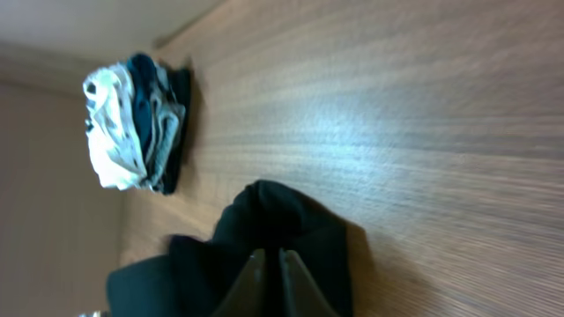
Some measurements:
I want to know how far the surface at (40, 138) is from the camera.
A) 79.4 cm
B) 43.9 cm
A
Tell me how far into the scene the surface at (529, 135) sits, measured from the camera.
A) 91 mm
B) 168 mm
B
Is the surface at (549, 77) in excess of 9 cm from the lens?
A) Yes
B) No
A
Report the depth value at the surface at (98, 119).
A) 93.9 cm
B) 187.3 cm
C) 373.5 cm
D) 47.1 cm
D
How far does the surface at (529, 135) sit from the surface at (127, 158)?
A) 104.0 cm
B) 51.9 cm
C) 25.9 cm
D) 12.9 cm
B
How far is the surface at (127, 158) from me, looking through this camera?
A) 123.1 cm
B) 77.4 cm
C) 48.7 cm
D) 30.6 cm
C
